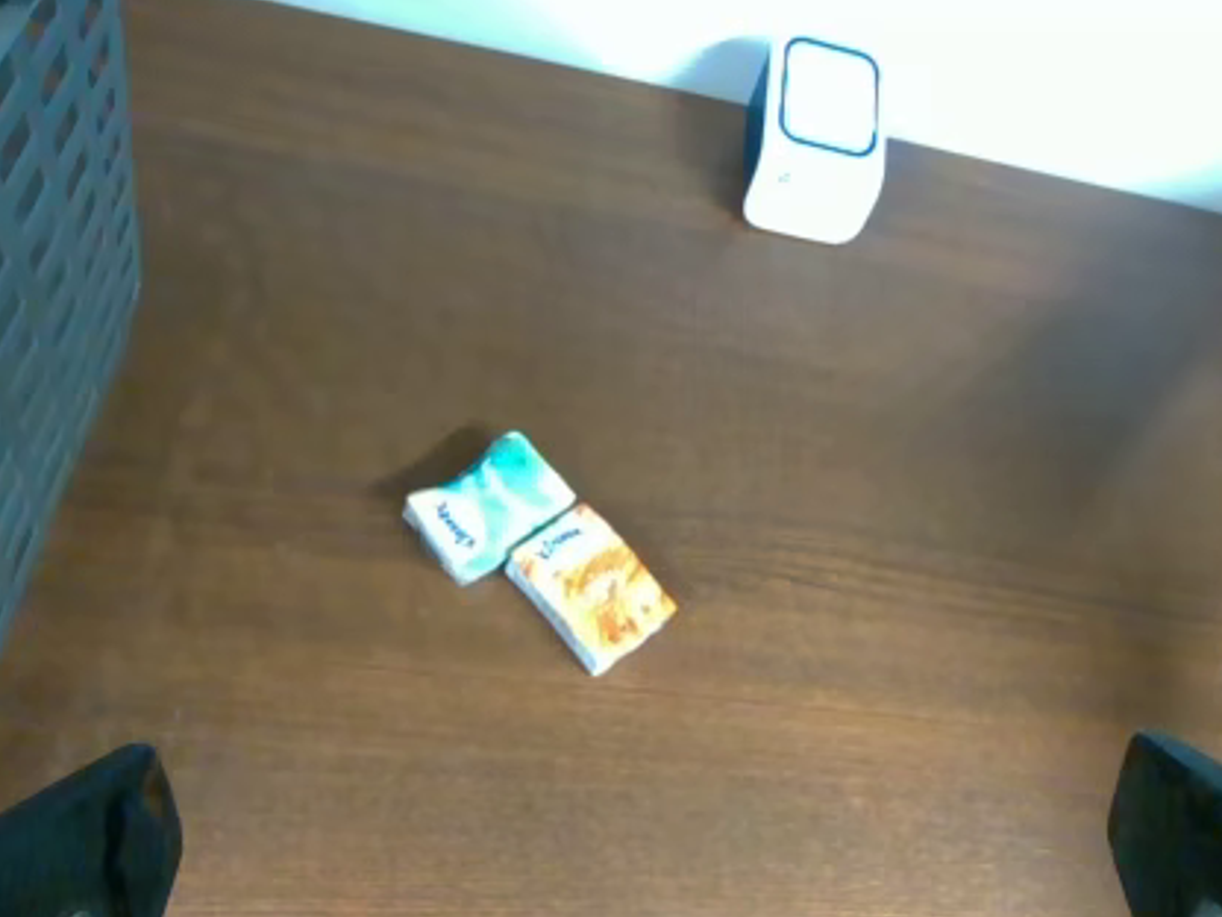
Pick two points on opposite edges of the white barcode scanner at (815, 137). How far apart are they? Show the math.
Real size ≈ 13.8 cm
Opposite edges: (811, 239), (819, 39)
Apparent size = √((819 − 811)² + (239 − 39)²) = 200 px
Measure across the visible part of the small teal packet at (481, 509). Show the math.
Real size ≈ 7.3 cm
Opposite edges: (432, 548), (544, 461)
Apparent size = √((544 − 432)² + (548 − 461)²) = 142 px
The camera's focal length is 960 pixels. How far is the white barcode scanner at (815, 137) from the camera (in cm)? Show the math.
Depth = focal length × real size / apparent size = 960 × 13.8 / 200 = 66.2 cm
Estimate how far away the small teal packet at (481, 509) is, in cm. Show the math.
Depth = focal length × real size / apparent size = 960 × 7.3 / 142 = 49.4 cm
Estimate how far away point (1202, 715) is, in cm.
57.4
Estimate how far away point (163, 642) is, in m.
0.44
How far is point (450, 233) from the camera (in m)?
0.61
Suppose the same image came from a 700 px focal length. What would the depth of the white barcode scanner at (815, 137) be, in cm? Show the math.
Depth = focal length × real size / apparent size = 700 × 13.8 / 200 = 48.3 cm
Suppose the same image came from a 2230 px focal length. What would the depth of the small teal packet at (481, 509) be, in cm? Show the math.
Depth = focal length × real size / apparent size = 2230 × 7.3 / 142 = 114.6 cm
